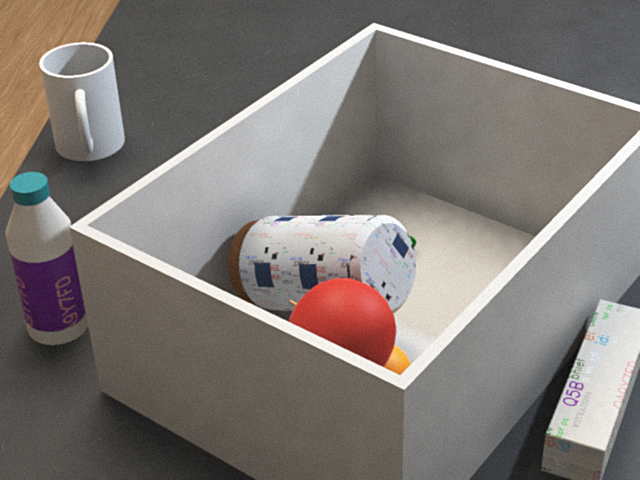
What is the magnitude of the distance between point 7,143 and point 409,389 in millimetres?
2226

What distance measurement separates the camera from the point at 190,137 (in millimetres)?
1304

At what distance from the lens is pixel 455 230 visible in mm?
1150

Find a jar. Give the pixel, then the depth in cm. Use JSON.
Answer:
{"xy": [318, 255], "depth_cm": 95.7}

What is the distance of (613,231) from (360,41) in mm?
303

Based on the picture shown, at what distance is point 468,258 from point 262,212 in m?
0.199

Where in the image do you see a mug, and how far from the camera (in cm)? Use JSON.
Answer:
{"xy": [83, 101], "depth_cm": 120.5}

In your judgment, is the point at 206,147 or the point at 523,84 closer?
the point at 206,147

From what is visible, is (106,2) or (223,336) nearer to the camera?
(223,336)

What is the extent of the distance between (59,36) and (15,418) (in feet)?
7.922

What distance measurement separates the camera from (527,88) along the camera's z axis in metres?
1.057

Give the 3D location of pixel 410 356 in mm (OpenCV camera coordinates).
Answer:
(77, 99, 1010)

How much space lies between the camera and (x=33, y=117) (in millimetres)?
2894

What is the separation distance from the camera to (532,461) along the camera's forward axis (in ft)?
3.005

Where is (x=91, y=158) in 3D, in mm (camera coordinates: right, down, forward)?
(-245, -87, 1271)

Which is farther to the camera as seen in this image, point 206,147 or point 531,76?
point 531,76

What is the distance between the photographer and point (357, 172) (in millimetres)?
1198

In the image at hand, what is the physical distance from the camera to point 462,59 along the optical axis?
3.560 ft

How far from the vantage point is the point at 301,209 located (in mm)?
1134
